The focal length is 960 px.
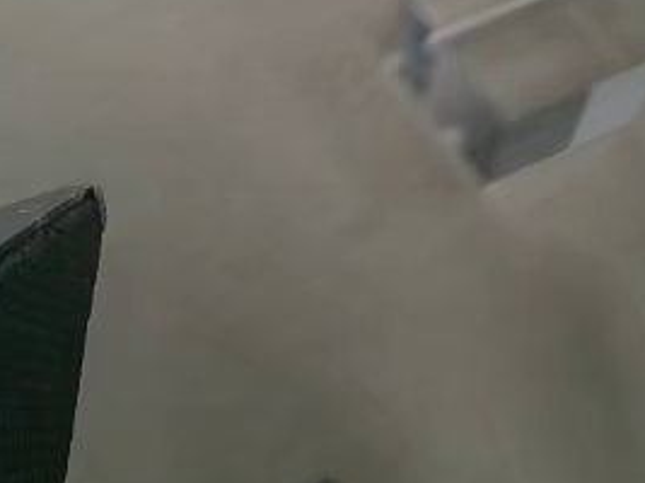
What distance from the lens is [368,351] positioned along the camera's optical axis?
4.72 inches

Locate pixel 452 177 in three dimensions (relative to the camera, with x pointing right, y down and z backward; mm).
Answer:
(19, -9, -136)

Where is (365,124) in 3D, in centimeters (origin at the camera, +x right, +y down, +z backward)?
(0.7, -1.8, -14.0)

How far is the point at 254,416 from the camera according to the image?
4.43 inches

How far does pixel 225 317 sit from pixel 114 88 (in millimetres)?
42

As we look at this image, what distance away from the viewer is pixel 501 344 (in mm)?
122

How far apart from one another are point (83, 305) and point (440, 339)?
1.84 inches

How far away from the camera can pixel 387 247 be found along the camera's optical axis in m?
0.129

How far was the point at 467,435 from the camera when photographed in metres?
0.115

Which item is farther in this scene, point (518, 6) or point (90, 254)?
point (518, 6)

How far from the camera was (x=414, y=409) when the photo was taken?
116mm

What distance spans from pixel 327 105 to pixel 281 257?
0.028 m

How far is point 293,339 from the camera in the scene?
0.120m

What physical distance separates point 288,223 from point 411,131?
0.97 inches

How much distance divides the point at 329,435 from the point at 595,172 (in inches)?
2.21

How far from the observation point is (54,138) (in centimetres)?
13.3

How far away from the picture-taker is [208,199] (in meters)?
0.130

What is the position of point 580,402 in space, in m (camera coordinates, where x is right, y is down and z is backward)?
(0.031, 0.019, -0.117)

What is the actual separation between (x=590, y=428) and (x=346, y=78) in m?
0.062
